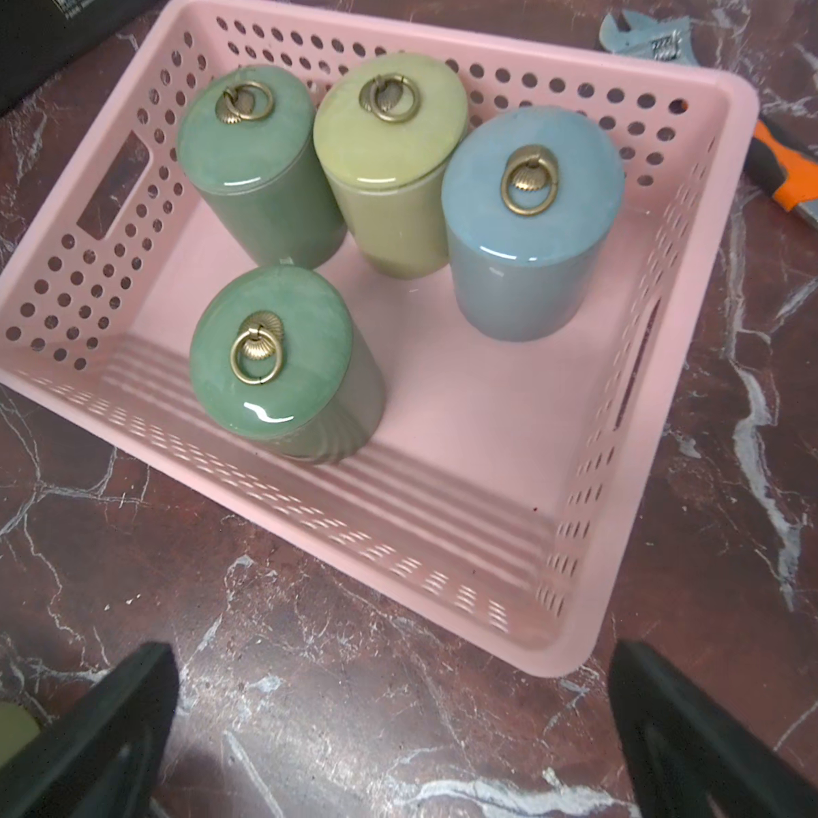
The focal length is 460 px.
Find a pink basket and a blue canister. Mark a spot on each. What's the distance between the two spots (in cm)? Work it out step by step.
Pink basket: at (476, 515), depth: about 25.7 cm
Blue canister: at (535, 174), depth: about 19.6 cm
Difference in the image plane: about 15.0 cm
Depth difference = 25.7 - 19.6 = 6.1 cm
Straight-line distance = sqrt(difference in the image plane^2 + depth difference^2) = sqrt(15.0^2 + 6.1^2) = 16.2 cm
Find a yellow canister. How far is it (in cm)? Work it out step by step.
Pixel: (395, 112)
Edge pixels: (316, 153), (443, 171)
Apparent span = sqrt((443 - 316)^2 + (171 - 153)^2) = 128 px
Actual span: about 6.6 cm
Distance = focal length * actual span / apparent span = 460 * 6.6 / 128 = 23.7 cm
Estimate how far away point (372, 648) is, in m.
0.251
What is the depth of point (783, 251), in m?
0.265
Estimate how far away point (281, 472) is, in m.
0.285
